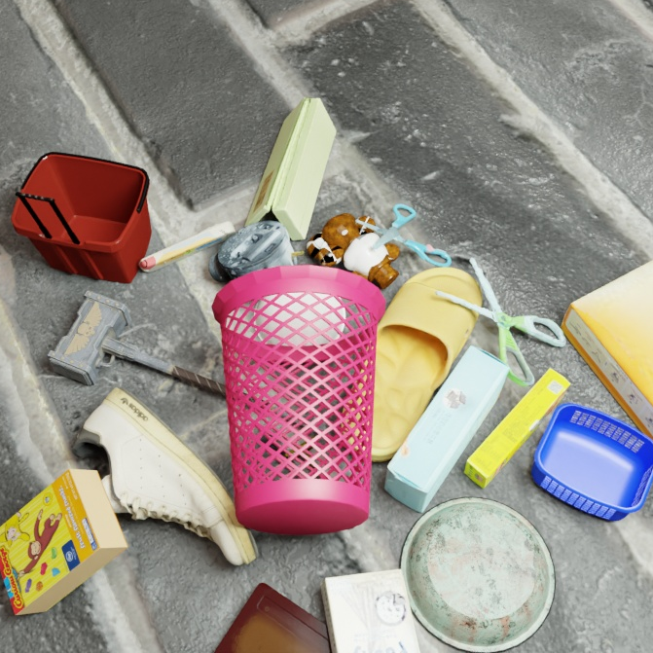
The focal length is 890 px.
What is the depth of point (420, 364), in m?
0.961
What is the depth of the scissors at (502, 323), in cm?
101.4
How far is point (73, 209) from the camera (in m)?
0.978
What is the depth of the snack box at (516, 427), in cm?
96.8
